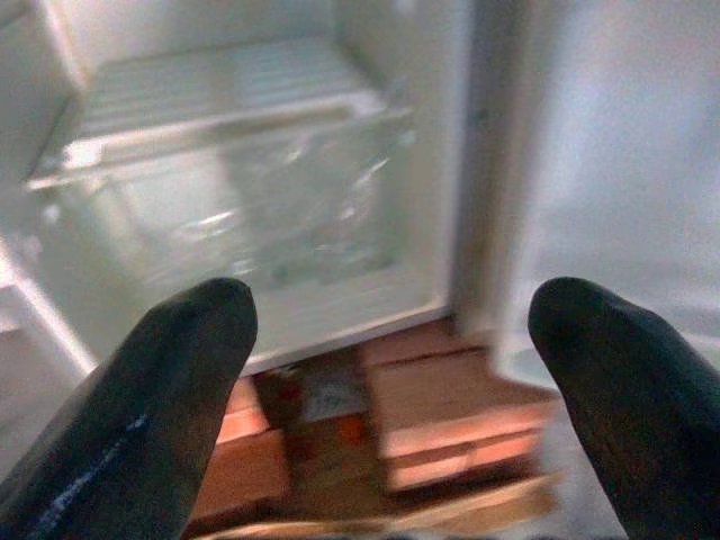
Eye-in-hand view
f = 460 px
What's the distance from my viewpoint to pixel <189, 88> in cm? about 46.4 cm
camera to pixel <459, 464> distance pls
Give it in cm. about 57.8 cm
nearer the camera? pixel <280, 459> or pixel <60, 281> pixel <60, 281>
